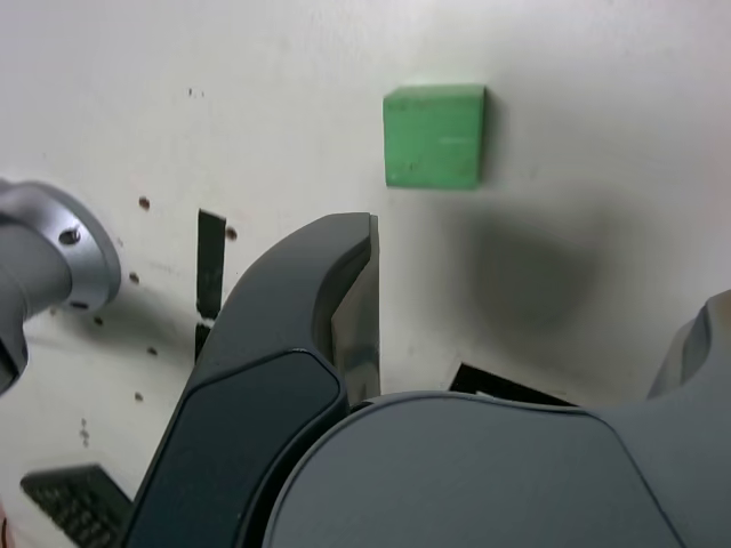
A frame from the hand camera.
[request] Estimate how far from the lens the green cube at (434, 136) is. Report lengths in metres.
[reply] 0.185
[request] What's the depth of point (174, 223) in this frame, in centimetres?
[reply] 29.8
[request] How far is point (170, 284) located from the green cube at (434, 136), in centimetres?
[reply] 23.1
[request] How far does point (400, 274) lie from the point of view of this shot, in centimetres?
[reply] 26.9
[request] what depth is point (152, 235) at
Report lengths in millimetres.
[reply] 309
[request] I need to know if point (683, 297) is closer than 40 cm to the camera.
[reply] Yes
